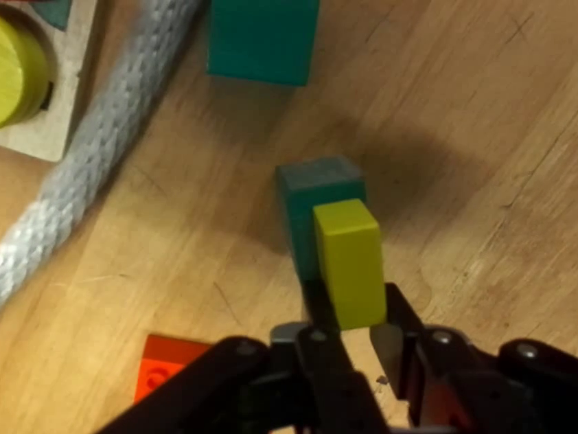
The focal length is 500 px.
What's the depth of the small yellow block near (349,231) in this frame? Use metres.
0.147

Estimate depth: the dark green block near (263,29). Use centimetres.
16.0

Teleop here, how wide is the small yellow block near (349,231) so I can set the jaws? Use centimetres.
1.8

